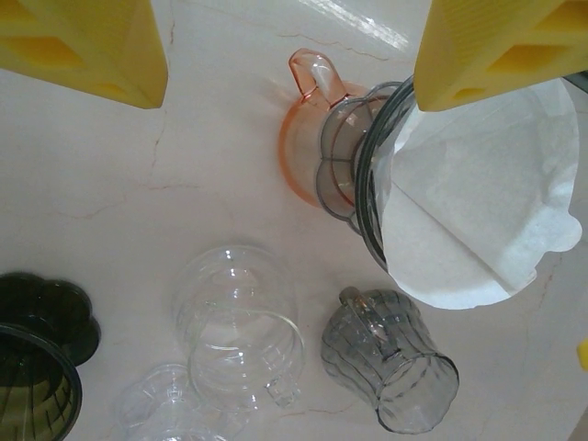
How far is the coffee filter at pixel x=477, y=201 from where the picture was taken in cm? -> About 17.5 cm.
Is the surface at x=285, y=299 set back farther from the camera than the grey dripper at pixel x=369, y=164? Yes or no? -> yes
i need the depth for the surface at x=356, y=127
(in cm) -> The camera is 21.5 cm from the surface at x=356, y=127.
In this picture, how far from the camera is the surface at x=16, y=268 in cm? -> About 26.6 cm from the camera.
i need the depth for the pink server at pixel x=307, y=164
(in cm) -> Maybe 30.6 cm.
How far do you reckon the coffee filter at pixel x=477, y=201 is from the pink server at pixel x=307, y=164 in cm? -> roughly 15.7 cm
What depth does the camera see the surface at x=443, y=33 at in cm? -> Its depth is about 7.9 cm.
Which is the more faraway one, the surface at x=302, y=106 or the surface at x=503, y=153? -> My answer is the surface at x=302, y=106.
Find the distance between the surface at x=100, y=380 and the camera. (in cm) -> Roughly 30.7 cm.
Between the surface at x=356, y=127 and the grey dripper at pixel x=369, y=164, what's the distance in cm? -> About 7.7 cm.
